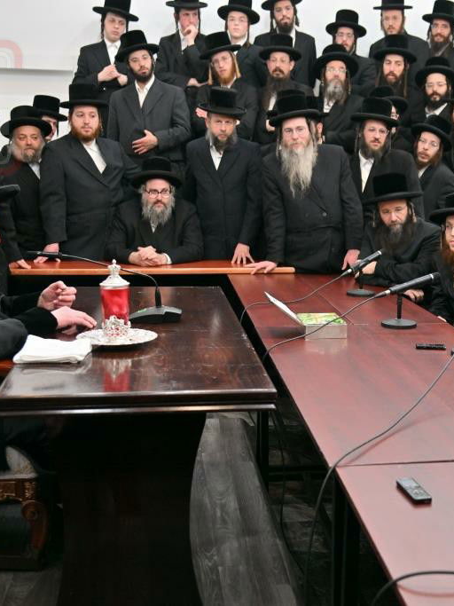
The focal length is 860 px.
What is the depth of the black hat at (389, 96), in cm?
585.0
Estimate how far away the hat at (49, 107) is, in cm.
595.0
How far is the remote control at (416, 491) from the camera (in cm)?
168.7
